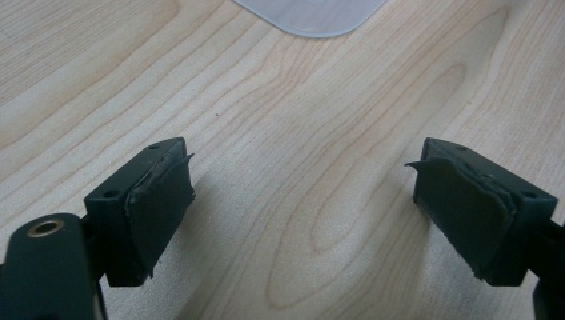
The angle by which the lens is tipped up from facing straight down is 24°.
